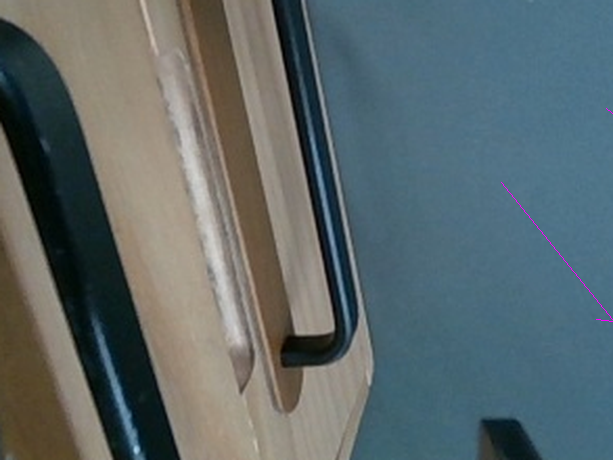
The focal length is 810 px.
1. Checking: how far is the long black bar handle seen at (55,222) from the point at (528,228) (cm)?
Approximately 32.2 cm
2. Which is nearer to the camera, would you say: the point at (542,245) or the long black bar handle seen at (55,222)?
The long black bar handle seen at (55,222)
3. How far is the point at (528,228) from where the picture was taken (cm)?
Approximately 41.5 cm
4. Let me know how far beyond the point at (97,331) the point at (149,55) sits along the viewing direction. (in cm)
Approximately 9.6 cm
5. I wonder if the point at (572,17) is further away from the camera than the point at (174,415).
Yes
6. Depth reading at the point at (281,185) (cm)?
Approximately 33.0 cm
